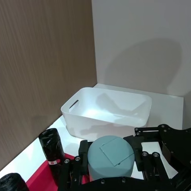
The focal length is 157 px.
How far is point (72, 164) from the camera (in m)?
0.157
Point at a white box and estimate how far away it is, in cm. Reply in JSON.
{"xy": [75, 106], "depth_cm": 64.5}
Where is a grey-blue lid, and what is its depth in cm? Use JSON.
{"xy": [110, 153], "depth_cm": 16.8}
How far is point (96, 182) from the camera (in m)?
0.136
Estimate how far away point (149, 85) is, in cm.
82.4
